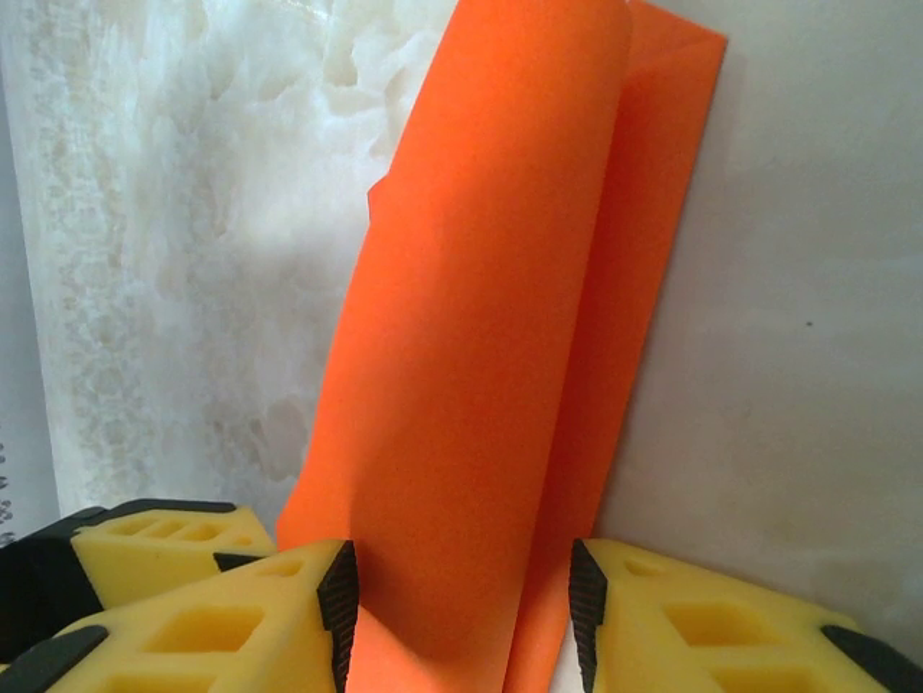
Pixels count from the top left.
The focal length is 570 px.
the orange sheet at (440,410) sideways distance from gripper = 4mm left.
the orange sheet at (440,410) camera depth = 85mm.
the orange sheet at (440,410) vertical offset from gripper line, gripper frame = 27mm up.
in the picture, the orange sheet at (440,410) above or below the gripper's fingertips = Above.
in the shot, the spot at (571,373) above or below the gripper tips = Above.
